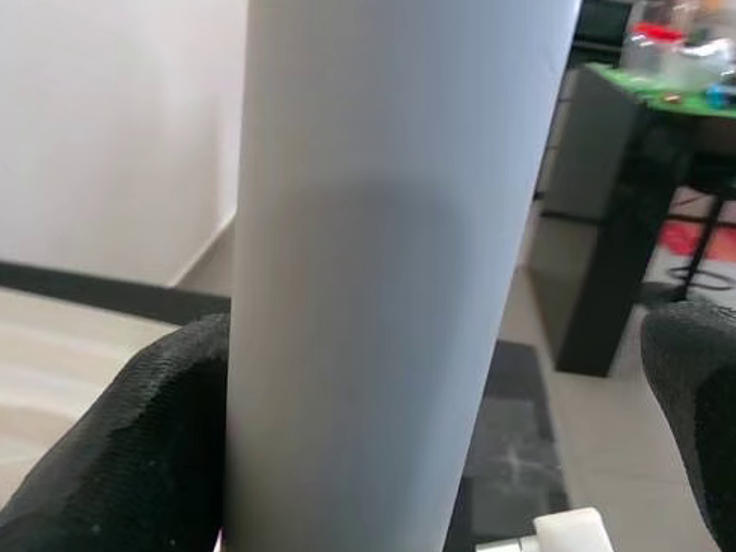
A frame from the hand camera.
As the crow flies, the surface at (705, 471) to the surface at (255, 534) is 6 centimeters.
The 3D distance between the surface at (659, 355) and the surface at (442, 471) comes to 4 centimeters.
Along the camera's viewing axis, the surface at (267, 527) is 7 centimeters out.
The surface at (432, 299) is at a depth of 6 centimeters.
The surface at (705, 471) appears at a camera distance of 8 centimeters.
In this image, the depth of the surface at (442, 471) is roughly 7 centimeters.
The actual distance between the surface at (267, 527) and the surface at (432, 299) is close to 3 centimeters.
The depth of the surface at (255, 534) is 7 centimeters.
